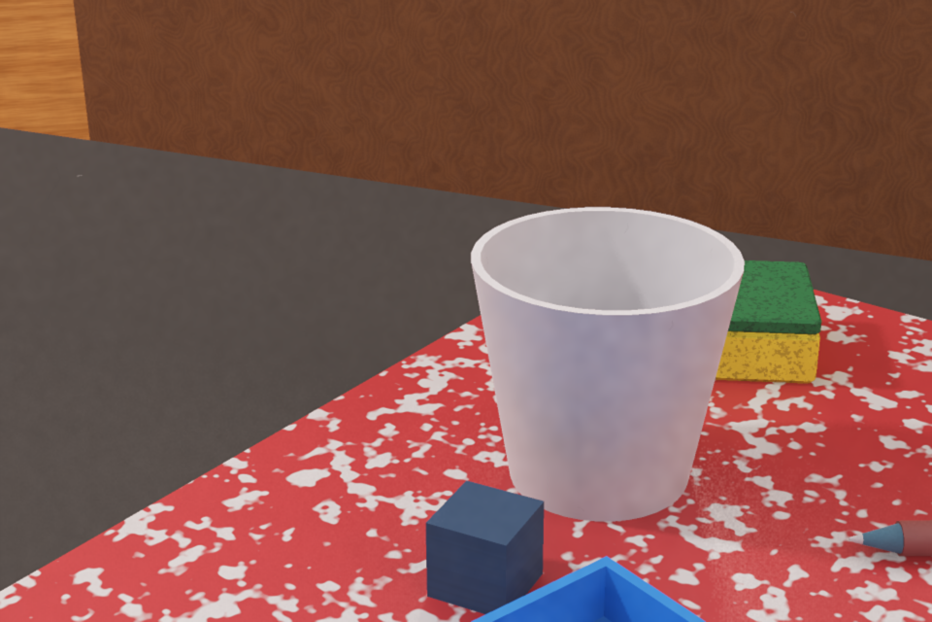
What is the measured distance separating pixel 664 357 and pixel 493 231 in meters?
0.081

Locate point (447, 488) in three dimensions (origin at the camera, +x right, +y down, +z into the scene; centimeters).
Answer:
(-0.6, 6.0, 50.5)

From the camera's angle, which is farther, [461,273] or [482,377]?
[461,273]

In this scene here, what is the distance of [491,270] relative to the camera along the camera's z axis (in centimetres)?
49.5

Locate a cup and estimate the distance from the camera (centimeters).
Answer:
(604, 372), 45.1 centimeters

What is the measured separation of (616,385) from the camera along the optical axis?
0.454 m

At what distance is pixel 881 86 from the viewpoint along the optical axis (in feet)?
2.894

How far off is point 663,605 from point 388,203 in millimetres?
376

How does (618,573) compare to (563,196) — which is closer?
(618,573)

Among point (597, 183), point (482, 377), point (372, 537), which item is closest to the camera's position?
point (372, 537)

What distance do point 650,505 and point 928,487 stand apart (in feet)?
0.321

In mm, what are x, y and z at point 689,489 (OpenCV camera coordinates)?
(76, 60, 503)

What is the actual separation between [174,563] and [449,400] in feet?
0.444

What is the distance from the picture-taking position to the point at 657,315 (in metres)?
0.441

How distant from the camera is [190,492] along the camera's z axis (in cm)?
50.3

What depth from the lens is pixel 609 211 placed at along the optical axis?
0.516 metres

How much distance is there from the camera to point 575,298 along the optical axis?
20.61 inches

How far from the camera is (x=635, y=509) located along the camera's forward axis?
0.485m
